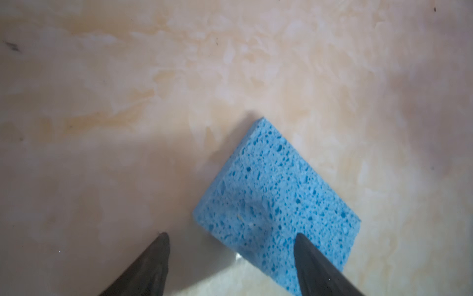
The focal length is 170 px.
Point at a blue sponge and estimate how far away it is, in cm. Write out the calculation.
Pixel: (266, 199)
Edges: (250, 262), (315, 172)
Apparent size = sqrt((315 - 250)^2 + (262 - 172)^2) = 111 px
Real size ≈ 7.4 cm
Distance from the camera = focal length * real size / apparent size = 170 * 7.4 / 111 = 11.3 cm
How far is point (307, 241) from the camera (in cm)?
8.4
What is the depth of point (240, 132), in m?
0.12
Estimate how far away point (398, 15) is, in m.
0.20
